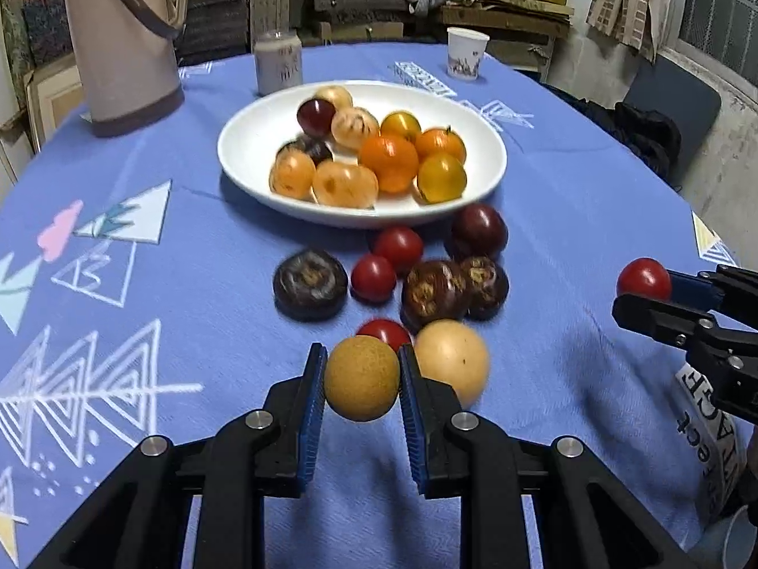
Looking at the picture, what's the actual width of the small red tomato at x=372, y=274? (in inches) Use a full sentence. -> From the image, the width of the small red tomato at x=372, y=274 is estimated at 1.0 inches.
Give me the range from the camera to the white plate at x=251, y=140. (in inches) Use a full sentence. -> Seen from the camera, the white plate at x=251, y=140 lies at a depth of 12.3 inches.
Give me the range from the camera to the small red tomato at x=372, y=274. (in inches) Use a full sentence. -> The estimated depth of the small red tomato at x=372, y=274 from the camera is 7.9 inches.
